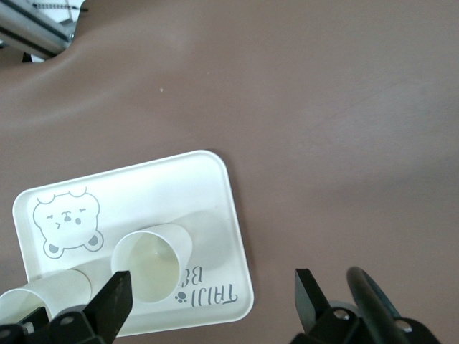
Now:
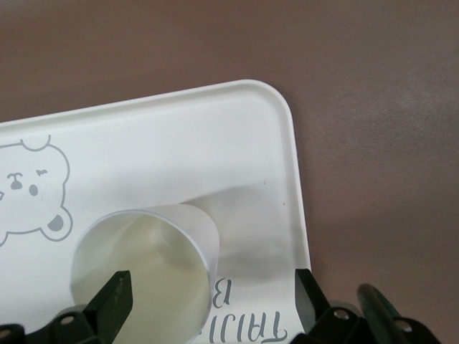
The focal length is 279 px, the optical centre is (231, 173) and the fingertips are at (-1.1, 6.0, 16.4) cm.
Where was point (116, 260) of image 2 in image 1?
[132, 261]
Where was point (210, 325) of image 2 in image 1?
[191, 295]
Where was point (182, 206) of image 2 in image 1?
[168, 224]
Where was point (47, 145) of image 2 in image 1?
[85, 193]
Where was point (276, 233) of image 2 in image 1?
[224, 237]
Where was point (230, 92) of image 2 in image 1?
[191, 157]
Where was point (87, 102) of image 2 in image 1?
[108, 166]
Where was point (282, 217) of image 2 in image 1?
[227, 227]
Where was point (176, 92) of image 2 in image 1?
[158, 160]
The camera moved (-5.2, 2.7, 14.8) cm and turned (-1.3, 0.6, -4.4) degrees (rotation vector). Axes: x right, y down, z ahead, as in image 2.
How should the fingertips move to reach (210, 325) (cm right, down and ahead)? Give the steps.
In image 1: (191, 295)
Lens distortion: small
Corrected for the turn = (191, 295) rotated by (1.3, -0.6, 4.4) degrees = (179, 284)
Parallax in y = 284 - 325 = -41 px
Pixels from centre = 284 - 173 = 111 px
Depth = (focal length * move down - pixels from centre * move ahead) / parallax = (279 * 2.7 - 111 * 14.8) / (-41) = (753.3 - 1642.8) / (-41) = -889.5 / (-41) = 21.7 cm
Right of the camera = (x - centre x) * depth / focal length = (210 - 231) * 21.7 / 279 = -1.6 cm
Down from the camera = (y - centre y) * depth / focal length = (325 - 173) * 21.7 / 279 = 11.8 cm
Offset = (right, down, depth) - fingertips = (-1.6, 11.8, 21.7) - (-1.1, 6.0, 16.4) = (-0.5, 5.8, 5.3) cm
If I closed now, would that point be between the fingertips? no
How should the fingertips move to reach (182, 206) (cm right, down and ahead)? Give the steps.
In image 1: (168, 224)
Lens distortion: small
Corrected for the turn = (168, 224) rotated by (1.3, -0.6, 4.4) degrees = (162, 213)
Parallax in x = 162 - 182 = -20 px
Pixels from centre = 162 - 231 = -69 px
Depth = (focal length * move right - pixels from centre * move ahead) / parallax = (279 * (-5.2) - (-69) * 14.8) / (-20) = (-1450.8 - (-1021.2)) / (-20) = -429.6 / (-20) = 21.5 cm
Right of the camera = (x - centre x) * depth / focal length = (182 - 231) * 21.5 / 279 = -3.8 cm
Down from the camera = (y - centre y) * depth / focal length = (206 - 173) * 21.5 / 279 = 2.5 cm
Offset = (right, down, depth) - fingertips = (-3.8, 2.5, 21.5) - (-1.1, 6.0, 16.4) = (-2.7, -3.5, 5.1) cm
If I closed now, would that point be between the fingertips? no
